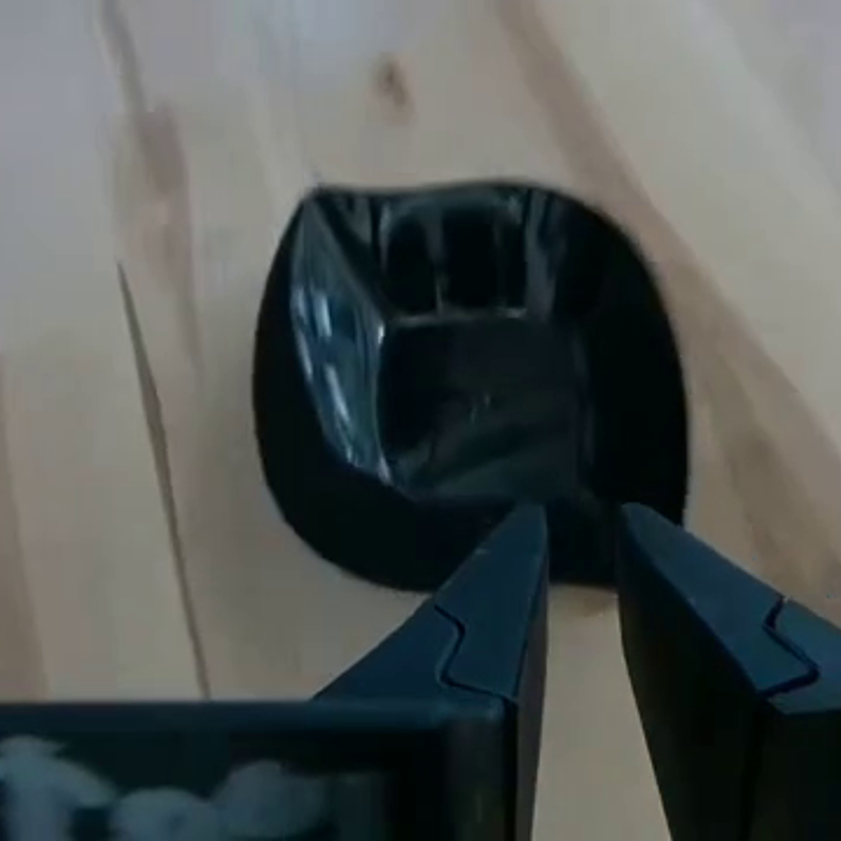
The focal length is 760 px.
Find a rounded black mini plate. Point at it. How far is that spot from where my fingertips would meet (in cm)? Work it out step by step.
Where the fingertips would meet: pixel (600, 544), depth ≈ 10.9 cm
Rounded black mini plate: pixel (468, 377), depth ≈ 16.3 cm
Ahead = object depth - fingertip depth = 16.3 - 10.9 = 5.4 cm
Right of the fingertips ≈ -2.3 cm
Down from the fingertips ≈ -2.7 cm
Distance = sqrt(ahead^2 + right^2 + down^2) = sqrt(5.4^2 + (-2.3)^2 + (-2.7)^2) = 6.5 cm
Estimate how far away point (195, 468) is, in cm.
17.3
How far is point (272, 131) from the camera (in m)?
0.210
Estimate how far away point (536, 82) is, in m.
0.211
